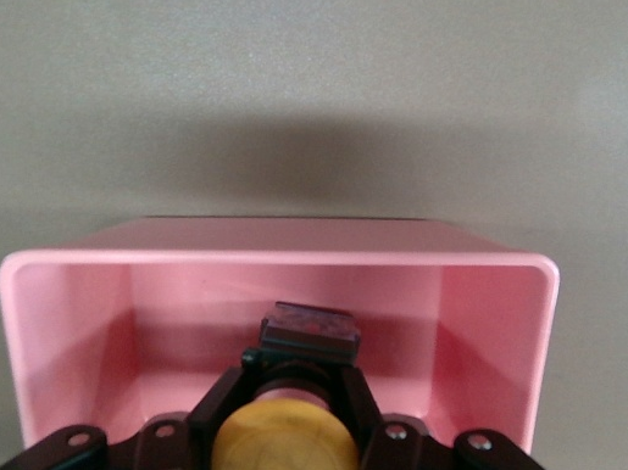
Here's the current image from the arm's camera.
**Question:** Looking at this photo, what's the depth of the yellow button at pixel x=284, y=457 in cm? Number only.
**Answer:** 11.7

**Question:** What's the depth to the pink bin at pixel x=57, y=319 in cm? Number only.
**Answer:** 13.6

**Question:** Next, the distance between the yellow button at pixel x=284, y=457 and the pink bin at pixel x=57, y=319. Answer in cm. Number only.
**Answer:** 7.5

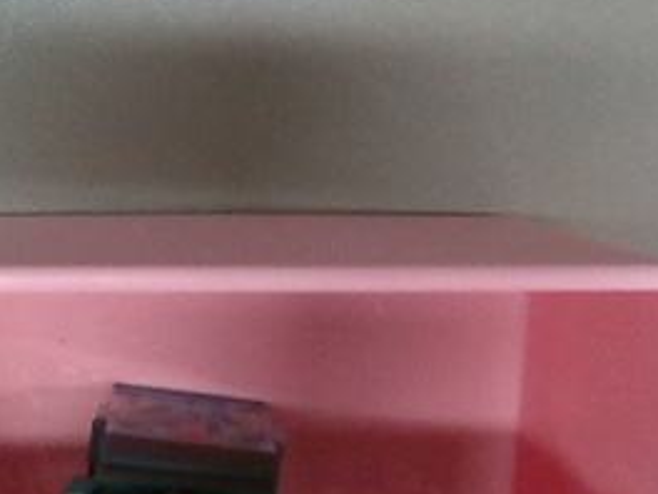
**Question:** Looking at this photo, what's the depth of the pink bin at pixel x=225, y=283 in cm? Number only.
**Answer:** 13.1

**Question:** What's the depth to the surface at x=370, y=340 in cm? Number only.
**Answer:** 20.8

**Question:** Next, the distance between the pink bin at pixel x=225, y=283 and the surface at x=370, y=340. Answer in cm. Number only.
**Answer:** 8.1

